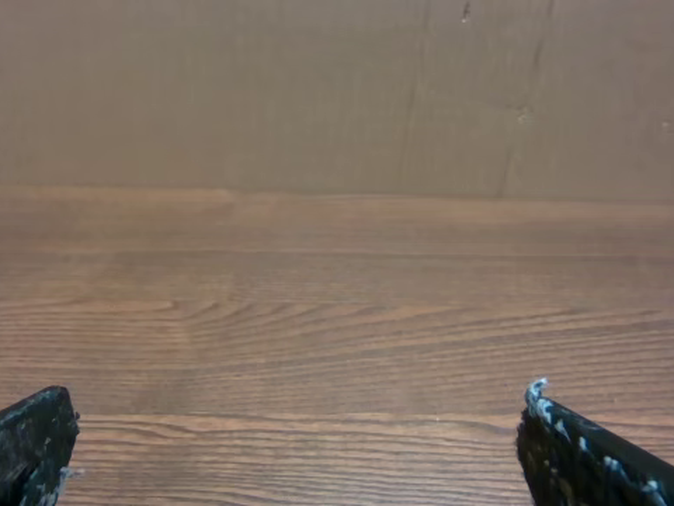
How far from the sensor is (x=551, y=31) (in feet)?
1.823

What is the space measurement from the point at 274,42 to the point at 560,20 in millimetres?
337

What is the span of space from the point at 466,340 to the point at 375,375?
0.091 m

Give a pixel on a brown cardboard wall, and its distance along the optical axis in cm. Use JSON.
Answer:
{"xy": [302, 85], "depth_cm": 55.7}

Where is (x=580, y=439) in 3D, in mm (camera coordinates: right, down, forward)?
(40, 31, 78)

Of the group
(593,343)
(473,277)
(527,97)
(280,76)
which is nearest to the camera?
(593,343)

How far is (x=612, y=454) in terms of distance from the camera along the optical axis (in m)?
0.072

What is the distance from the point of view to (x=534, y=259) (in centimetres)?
50.8

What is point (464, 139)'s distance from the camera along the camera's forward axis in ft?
2.007

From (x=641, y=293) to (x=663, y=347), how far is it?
8.6cm

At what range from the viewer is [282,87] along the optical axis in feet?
1.825

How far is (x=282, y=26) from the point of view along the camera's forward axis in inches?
20.52

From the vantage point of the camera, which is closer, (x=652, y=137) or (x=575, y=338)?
(x=575, y=338)

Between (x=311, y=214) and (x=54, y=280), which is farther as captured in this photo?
(x=311, y=214)

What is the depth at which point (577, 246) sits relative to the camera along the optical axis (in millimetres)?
542

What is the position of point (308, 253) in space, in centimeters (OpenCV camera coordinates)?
(-3.1, 0.1, 48.2)

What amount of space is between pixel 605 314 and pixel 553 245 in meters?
0.129

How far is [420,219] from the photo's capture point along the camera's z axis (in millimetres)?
572
